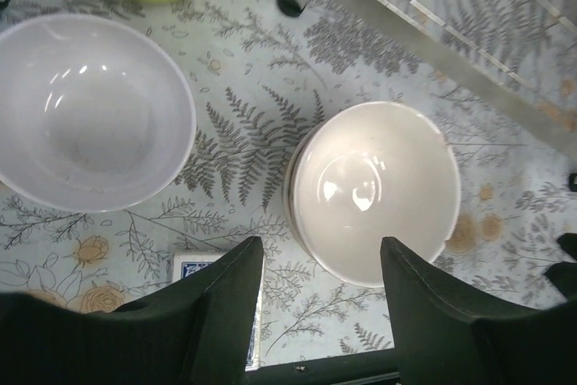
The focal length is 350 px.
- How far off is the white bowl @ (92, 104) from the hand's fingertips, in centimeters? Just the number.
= 19.1
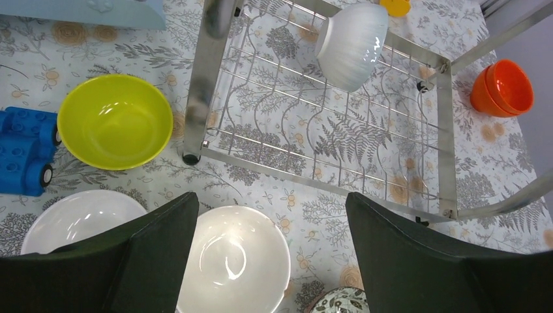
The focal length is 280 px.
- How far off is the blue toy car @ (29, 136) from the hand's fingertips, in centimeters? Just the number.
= 30.7
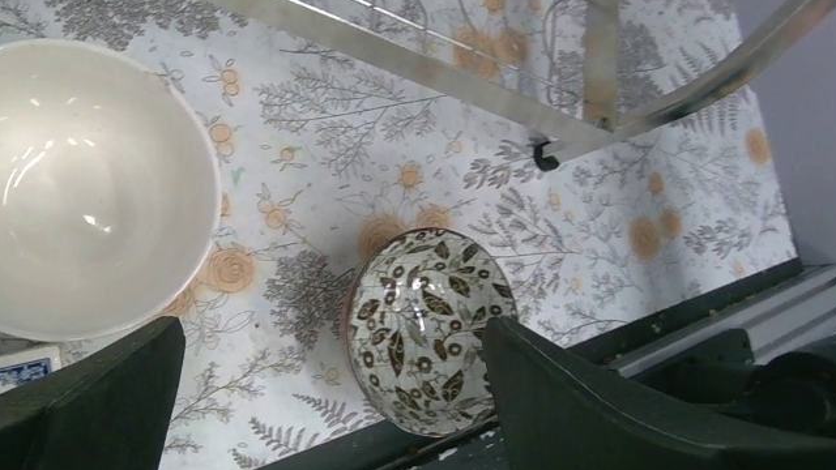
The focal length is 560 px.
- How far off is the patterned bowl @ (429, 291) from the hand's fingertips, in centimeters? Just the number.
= 22.5
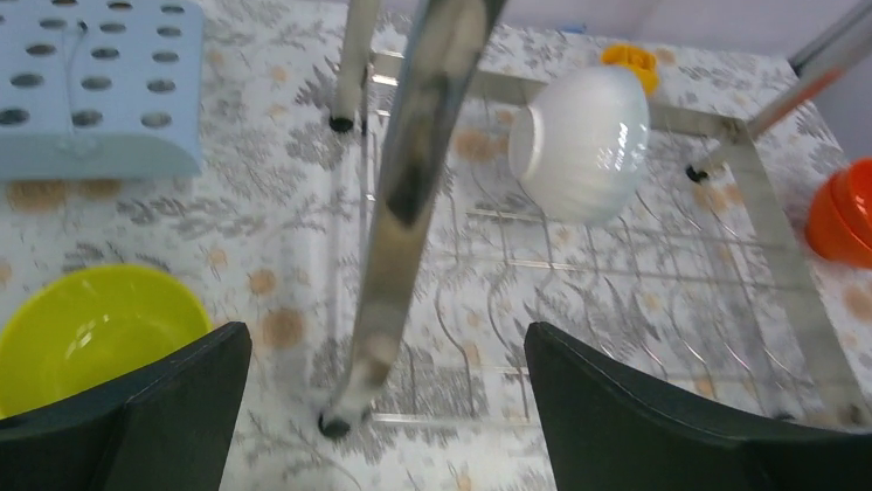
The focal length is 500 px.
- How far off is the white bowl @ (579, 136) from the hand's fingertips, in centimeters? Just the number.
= 24.1
